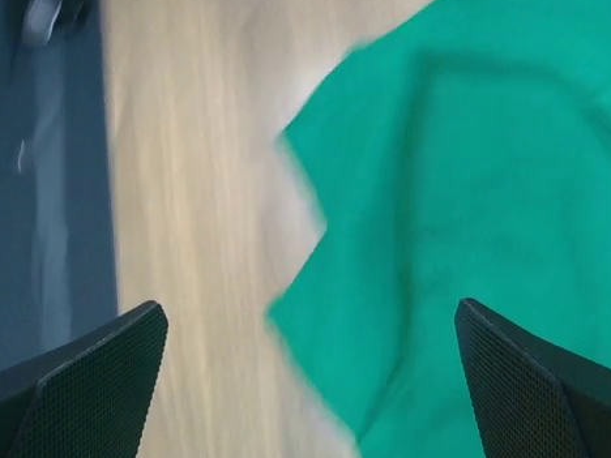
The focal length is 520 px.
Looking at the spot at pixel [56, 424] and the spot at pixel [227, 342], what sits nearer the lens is the spot at pixel [56, 424].
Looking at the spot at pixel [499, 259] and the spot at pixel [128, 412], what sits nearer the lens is the spot at pixel [128, 412].
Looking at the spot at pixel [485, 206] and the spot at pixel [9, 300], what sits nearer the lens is the spot at pixel [485, 206].
